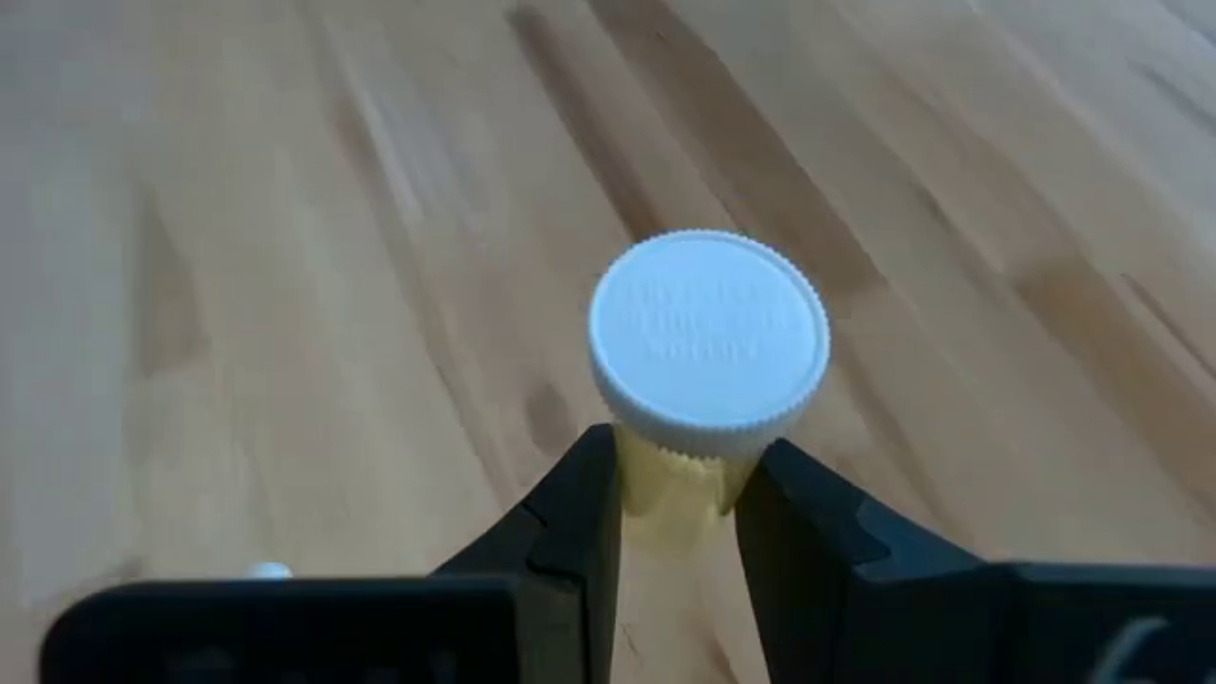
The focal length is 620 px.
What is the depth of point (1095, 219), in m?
0.270
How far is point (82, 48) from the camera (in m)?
0.328
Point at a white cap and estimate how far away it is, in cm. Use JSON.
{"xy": [707, 325], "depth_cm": 6.6}
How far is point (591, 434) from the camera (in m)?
0.101
